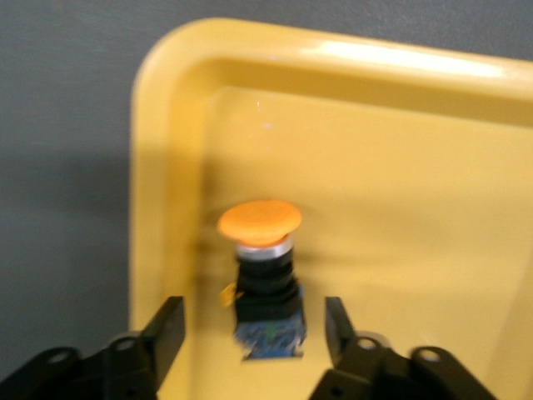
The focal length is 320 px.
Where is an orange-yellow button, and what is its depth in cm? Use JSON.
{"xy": [258, 224], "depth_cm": 14.4}
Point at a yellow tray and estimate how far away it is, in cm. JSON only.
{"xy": [398, 145], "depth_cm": 16.3}
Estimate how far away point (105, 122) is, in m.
0.163
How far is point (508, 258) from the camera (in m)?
0.180
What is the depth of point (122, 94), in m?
0.159
